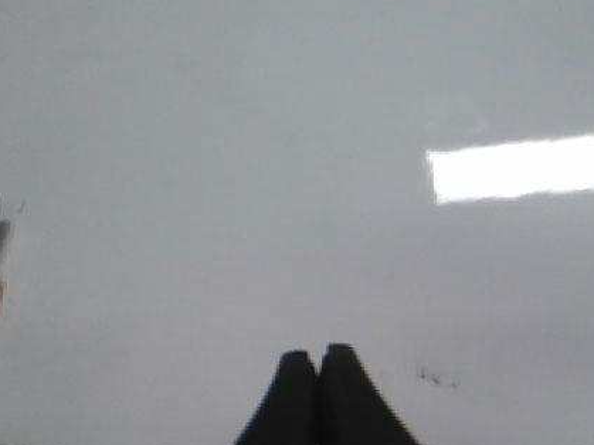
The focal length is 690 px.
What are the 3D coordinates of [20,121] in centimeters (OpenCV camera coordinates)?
(-19.0, -7.0, 48.8)

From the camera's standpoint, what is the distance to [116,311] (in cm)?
41.0

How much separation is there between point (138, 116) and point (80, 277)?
0.356ft

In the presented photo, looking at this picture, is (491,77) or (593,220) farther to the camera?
(491,77)

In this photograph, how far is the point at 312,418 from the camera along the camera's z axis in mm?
90

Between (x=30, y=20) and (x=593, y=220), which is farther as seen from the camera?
(x=30, y=20)

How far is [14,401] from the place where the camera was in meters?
0.41

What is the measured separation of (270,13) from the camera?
1.455ft

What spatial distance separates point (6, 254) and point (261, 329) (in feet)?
0.62

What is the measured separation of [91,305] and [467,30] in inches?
10.63

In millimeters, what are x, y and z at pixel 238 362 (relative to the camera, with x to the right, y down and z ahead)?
(-31, 74, 372)

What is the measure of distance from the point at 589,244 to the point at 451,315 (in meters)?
0.07

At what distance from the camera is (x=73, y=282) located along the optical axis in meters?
0.43

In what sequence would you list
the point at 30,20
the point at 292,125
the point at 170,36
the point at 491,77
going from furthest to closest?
the point at 30,20, the point at 170,36, the point at 292,125, the point at 491,77

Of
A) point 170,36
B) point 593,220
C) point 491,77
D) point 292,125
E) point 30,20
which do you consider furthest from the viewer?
point 30,20

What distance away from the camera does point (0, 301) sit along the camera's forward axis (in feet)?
1.45

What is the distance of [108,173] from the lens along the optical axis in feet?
1.46

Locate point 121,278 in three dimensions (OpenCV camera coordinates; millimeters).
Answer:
(-104, 33, 416)

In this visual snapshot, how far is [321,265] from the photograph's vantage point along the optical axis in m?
0.37

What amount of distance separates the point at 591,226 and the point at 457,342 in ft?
0.28

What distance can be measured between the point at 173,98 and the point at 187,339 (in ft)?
0.52

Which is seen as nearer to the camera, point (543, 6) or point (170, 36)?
point (543, 6)

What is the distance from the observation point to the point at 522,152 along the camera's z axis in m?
0.35
